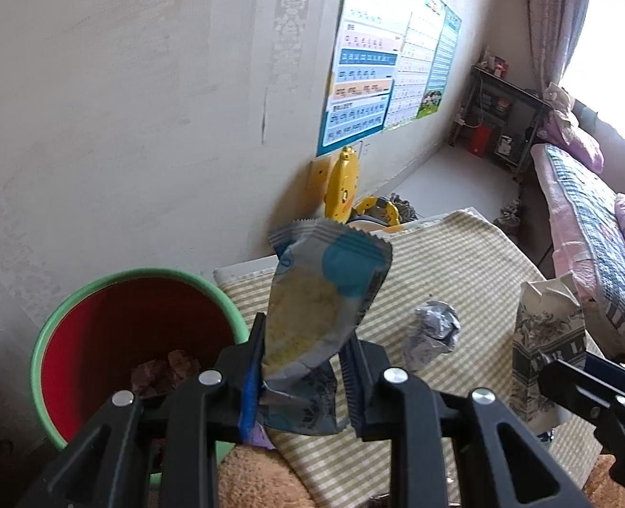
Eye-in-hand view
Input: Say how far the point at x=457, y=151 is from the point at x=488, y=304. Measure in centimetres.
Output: 216.0cm
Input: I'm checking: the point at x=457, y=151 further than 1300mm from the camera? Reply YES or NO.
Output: YES
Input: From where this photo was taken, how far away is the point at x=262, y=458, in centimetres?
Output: 21.3cm
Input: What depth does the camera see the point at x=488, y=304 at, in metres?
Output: 0.382m
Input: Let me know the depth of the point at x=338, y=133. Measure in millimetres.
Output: 749mm
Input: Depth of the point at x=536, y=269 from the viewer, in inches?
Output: 18.1in
